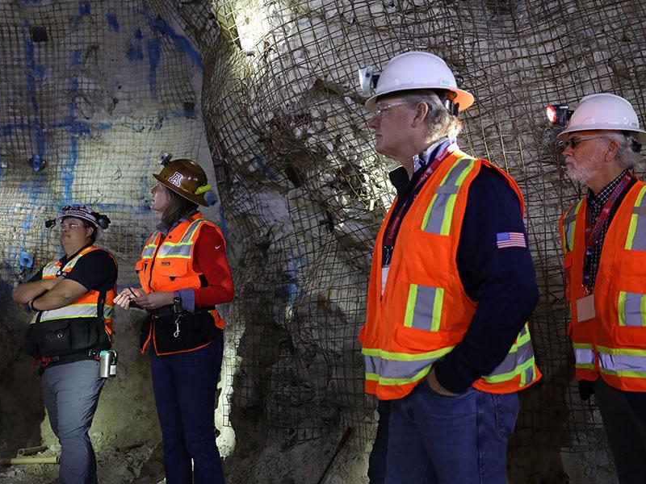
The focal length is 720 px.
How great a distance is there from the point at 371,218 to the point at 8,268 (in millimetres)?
3428

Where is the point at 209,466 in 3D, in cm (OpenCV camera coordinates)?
(-58, 115, 363)

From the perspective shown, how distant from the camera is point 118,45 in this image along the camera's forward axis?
6.39m

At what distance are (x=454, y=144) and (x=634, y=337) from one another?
98 cm

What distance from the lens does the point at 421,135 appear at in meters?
2.28

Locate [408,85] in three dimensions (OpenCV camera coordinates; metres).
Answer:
(0.27, -0.49, 2.29)

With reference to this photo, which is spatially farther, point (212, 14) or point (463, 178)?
point (212, 14)

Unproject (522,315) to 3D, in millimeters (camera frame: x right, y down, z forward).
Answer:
(544, 202, 1995)

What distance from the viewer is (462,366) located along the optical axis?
6.52 ft

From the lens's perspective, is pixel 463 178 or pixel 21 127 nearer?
pixel 463 178

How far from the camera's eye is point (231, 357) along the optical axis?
5.50 m

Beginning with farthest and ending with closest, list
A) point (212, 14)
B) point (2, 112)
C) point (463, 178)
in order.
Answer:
point (2, 112) > point (212, 14) > point (463, 178)

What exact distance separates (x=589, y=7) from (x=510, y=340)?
2.99 meters

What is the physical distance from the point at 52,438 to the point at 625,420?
182 inches

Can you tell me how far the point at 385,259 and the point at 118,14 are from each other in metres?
4.95

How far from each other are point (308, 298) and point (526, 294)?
2838mm

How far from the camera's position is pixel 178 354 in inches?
144

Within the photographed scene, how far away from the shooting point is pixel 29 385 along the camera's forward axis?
5.88 meters

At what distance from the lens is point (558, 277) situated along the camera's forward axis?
3.95m

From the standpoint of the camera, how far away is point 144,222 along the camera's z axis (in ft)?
20.0

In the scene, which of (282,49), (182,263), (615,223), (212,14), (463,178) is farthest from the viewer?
(212,14)

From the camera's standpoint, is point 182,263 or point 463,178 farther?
point 182,263

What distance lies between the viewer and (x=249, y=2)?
480cm
